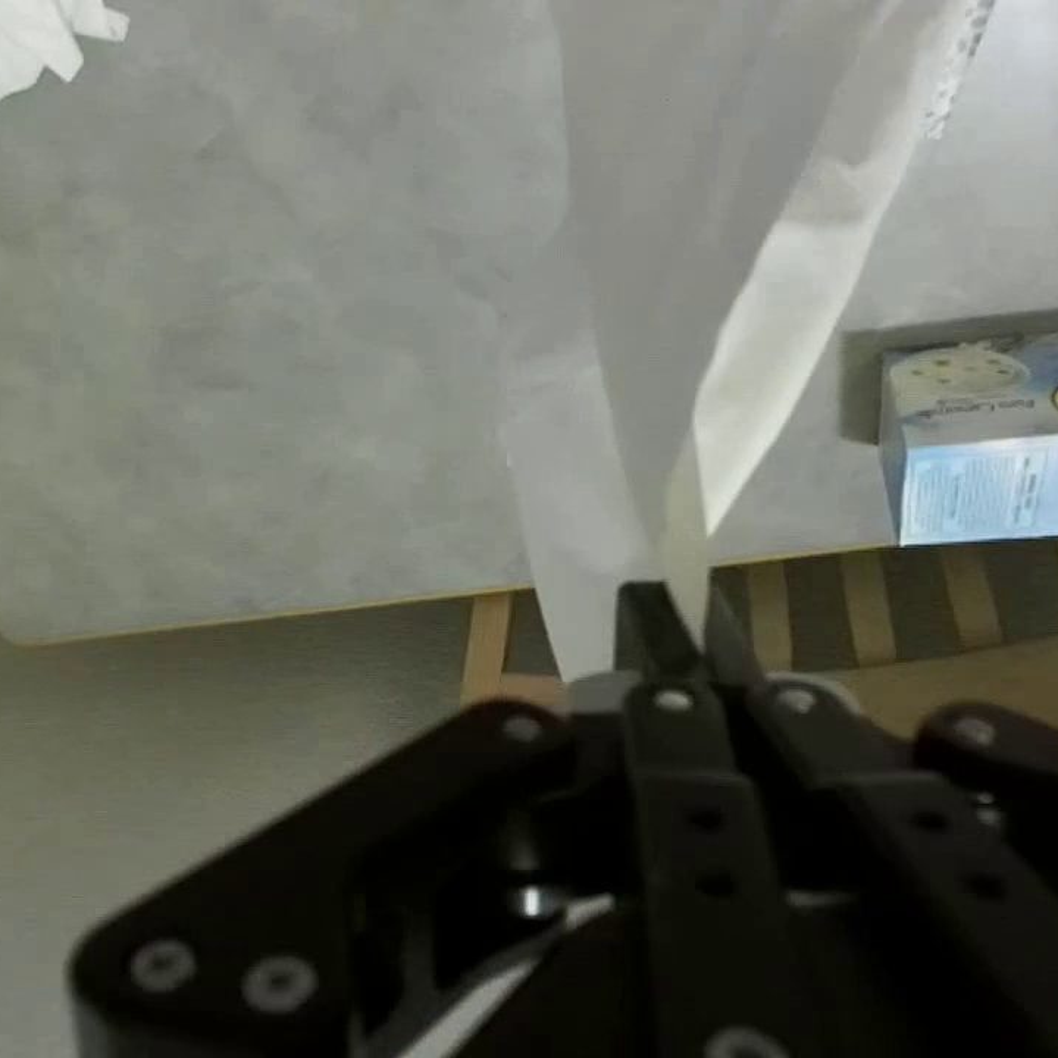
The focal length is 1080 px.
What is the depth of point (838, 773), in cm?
10.8
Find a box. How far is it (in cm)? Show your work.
Position in the image: (1048, 428)
Edge pixels: (1040, 334), (1055, 535)
Size in the image = sqrt((1055 - 1040)^2 + (535 - 334)^2) = 202 px
True size: about 10.0 cm
Depth = focal length * true size / size in the image = 1080 * 10.0 / 202 = 53.5 cm
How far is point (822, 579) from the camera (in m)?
0.712
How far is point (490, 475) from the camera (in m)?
0.666
